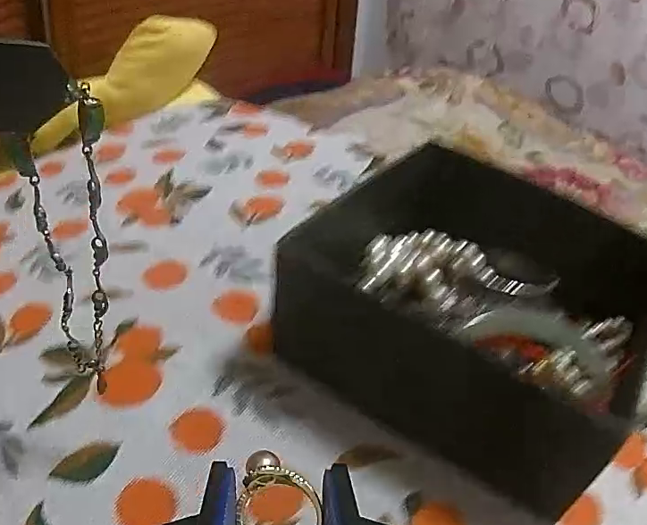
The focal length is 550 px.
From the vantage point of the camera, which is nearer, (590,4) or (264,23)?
(264,23)

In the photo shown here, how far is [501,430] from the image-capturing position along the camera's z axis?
0.16 metres

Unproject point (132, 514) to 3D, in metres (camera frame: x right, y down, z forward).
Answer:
(-0.061, 0.080, 0.157)

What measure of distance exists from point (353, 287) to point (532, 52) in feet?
6.64

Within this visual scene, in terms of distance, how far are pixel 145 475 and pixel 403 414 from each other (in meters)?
0.09

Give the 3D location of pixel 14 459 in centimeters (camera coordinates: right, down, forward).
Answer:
(-11.1, 6.8, 16.6)

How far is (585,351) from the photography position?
20.0 centimetres

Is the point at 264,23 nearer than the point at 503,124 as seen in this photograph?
Yes

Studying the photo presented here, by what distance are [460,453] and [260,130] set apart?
291 millimetres

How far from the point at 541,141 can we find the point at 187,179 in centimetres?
108.6

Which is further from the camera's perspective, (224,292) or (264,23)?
(264,23)

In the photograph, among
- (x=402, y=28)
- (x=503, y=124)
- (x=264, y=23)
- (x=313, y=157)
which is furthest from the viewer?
(x=402, y=28)

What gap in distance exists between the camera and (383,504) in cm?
16.9

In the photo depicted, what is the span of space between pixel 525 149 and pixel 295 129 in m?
0.91

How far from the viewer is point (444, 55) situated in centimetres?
208.5

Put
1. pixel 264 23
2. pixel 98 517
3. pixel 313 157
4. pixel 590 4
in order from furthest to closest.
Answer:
pixel 590 4 > pixel 264 23 > pixel 313 157 > pixel 98 517

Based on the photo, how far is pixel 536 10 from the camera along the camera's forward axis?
1771 millimetres

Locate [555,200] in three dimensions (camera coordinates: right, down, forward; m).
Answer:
(0.109, -0.032, 0.242)

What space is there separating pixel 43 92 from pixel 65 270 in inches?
6.83

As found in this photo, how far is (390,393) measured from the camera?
0.603 ft

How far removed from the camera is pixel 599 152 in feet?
3.96

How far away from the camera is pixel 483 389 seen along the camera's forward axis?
0.16m

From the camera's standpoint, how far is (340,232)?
0.712 feet
